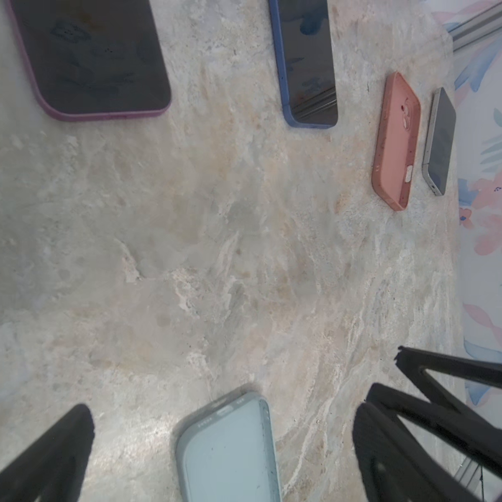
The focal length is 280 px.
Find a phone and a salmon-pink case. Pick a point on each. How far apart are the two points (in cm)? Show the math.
Phone: pixel (89, 44), depth ≈ 14.2 cm
Salmon-pink case: pixel (398, 129), depth ≈ 35.6 cm
Difference across the image ≈ 29.6 cm
Depth difference = 35.6 - 14.2 = 21.4 cm
Total distance = √(difference across the image² + depth difference²) = √(29.6² + 21.4²) = 36.5 cm
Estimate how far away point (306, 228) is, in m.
0.253
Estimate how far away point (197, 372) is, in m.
0.185
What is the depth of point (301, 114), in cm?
23.9
